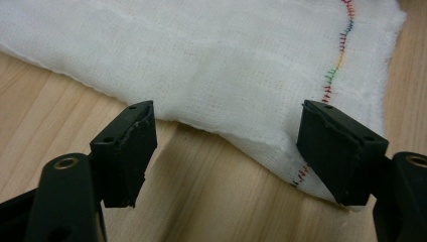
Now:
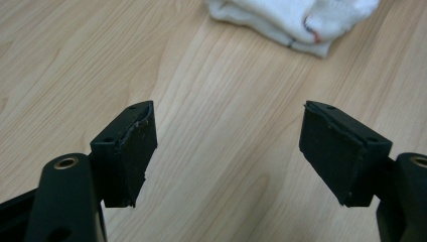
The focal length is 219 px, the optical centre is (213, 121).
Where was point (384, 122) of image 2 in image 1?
out of view
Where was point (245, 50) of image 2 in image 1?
hidden
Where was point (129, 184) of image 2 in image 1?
on the gripper
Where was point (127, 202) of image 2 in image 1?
on the gripper
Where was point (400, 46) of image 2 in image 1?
hidden
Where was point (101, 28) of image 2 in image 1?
out of view
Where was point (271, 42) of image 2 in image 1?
hidden
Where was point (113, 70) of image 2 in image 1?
out of view
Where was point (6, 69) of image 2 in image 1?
out of view
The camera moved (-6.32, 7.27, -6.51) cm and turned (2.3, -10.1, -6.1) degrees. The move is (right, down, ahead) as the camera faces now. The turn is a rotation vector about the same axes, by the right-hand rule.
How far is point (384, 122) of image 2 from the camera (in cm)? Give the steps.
Match in image 1: out of view, so can't triangulate
Depth ≈ 14.4 cm
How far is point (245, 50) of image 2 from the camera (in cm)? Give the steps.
Match in image 1: hidden, so can't triangulate
Depth ≈ 18.4 cm
